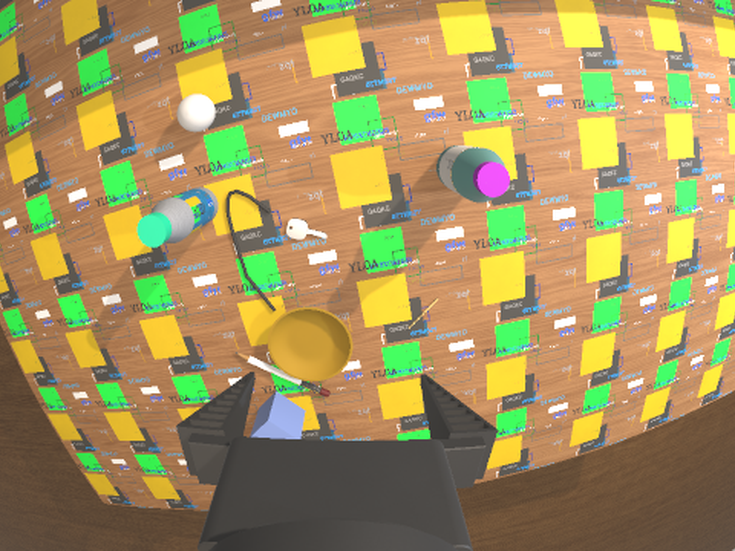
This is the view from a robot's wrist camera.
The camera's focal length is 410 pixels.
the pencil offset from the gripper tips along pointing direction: 11.2 inches
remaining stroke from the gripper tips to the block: 9.6 inches
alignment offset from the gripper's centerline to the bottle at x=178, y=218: left by 5.9 inches, up by 1.6 inches
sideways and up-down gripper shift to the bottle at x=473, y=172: right by 4.6 inches, up by 3.3 inches
